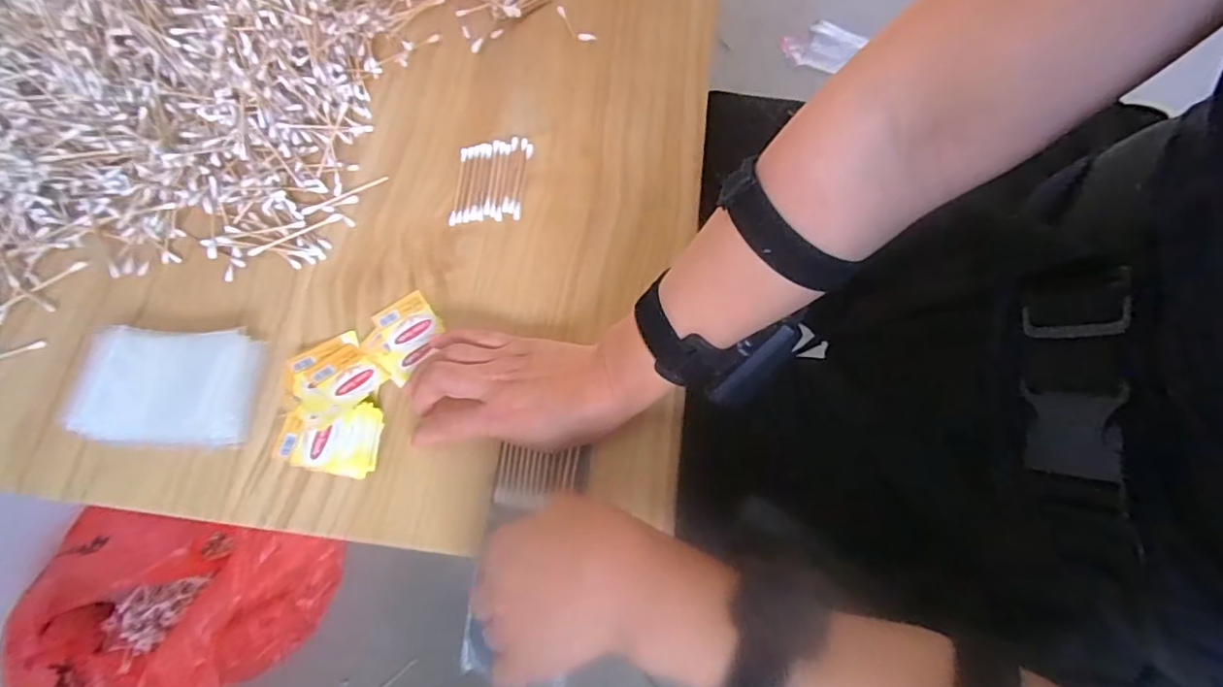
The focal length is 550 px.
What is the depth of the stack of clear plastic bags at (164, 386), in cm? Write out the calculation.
Opposite edges: (73, 383), (257, 389)
True span ≈ 12.6 cm
Span in pixels = √((257 − 73)² + (389 − 383)²) = 184 px
Depth = focal length × true span ÷ span in pixels = 550 × 12.6 ÷ 184 = 37.7 cm
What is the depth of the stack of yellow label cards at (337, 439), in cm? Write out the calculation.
Opposite edges: (279, 439), (381, 439)
True span ≈ 6.7 cm
Span in pixels = 381 − 279 = 102 px
Depth = focal length × true span ÷ span in pixels = 550 × 6.7 ÷ 102 = 36.1 cm
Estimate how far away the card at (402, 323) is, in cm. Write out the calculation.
Opposite edges: (373, 332), (426, 299)
True span ≈ 4.6 cm
Span in pixels = √((426 − 373)² + (332 − 299)²) = 62 px
Depth = focal length × true span ÷ span in pixels = 550 × 4.6 ÷ 62 = 40.8 cm
